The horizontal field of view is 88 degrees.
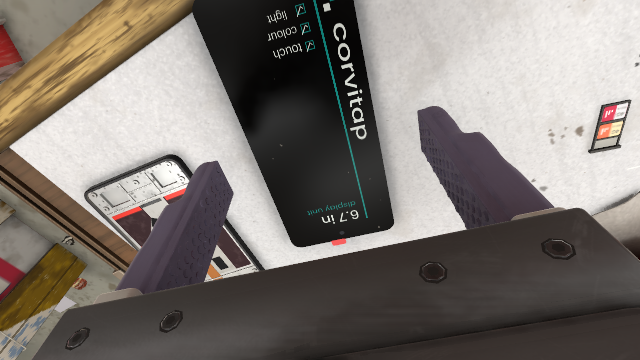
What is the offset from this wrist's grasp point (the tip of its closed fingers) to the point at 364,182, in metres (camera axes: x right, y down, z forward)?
(0.028, 0.013, 0.051)

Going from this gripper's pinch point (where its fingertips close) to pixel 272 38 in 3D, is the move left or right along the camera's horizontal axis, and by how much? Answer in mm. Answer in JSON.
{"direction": "left", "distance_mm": 22}

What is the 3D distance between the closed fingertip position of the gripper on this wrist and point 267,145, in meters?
0.047

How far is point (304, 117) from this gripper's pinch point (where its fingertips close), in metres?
0.036

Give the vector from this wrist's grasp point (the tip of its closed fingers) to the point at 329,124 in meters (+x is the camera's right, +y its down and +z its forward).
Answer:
(0.006, -0.019, 0.029)

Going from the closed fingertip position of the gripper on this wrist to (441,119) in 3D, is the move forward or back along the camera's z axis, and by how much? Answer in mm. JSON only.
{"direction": "back", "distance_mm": 25}

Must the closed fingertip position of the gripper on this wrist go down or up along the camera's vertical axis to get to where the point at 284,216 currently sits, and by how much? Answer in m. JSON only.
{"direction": "down", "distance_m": 0.036}

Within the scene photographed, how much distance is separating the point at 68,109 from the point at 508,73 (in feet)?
0.795

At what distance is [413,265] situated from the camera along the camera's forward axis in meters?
0.060

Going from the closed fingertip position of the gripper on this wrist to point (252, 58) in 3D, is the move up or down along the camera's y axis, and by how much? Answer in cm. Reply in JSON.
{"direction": "up", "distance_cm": 4.8}

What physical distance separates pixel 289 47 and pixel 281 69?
0.037 ft

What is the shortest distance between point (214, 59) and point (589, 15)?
184 millimetres

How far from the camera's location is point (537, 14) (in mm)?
161

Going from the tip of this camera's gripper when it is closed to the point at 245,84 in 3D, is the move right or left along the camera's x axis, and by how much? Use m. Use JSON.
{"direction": "left", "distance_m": 0.038}

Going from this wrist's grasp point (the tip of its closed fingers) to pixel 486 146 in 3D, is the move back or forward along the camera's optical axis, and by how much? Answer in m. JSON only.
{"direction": "back", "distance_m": 0.047}

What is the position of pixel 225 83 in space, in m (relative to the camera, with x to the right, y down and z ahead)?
(-0.048, -0.049, 0.168)

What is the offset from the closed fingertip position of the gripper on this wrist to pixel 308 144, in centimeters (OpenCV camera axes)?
(-0.6, -0.8, 3.6)

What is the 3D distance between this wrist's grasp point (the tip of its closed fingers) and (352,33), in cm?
6.0

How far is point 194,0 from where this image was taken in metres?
0.155

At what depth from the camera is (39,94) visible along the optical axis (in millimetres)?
178
